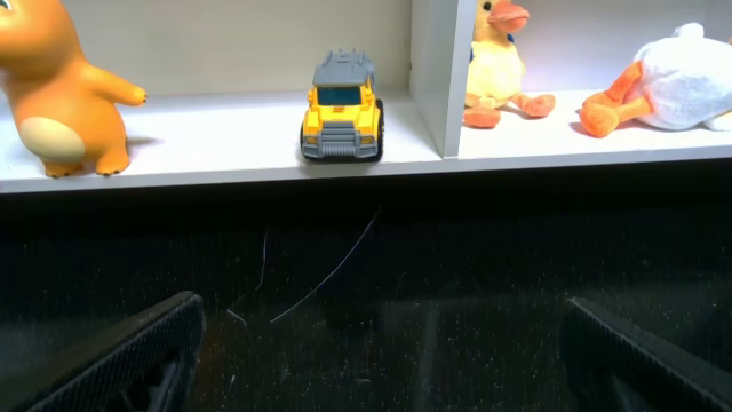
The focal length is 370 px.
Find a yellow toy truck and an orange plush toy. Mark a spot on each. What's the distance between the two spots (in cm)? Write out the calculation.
Yellow toy truck: at (341, 132), depth ≈ 26.5 cm
Orange plush toy: at (64, 93), depth ≈ 25.2 cm
Offset in the image plane ≈ 19.1 cm
Depth offset = 26.5 - 25.2 = 1.3 cm
Straight-line distance = √(offset in the image plane² + depth offset²) = √(19.1² + 1.3²) = 19.1 cm
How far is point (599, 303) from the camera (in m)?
0.297
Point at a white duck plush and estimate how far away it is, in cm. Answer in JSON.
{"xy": [669, 92], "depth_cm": 29.4}
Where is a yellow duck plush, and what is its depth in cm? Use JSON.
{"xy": [496, 69], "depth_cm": 34.0}
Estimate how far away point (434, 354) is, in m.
0.263
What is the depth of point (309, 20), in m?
0.417
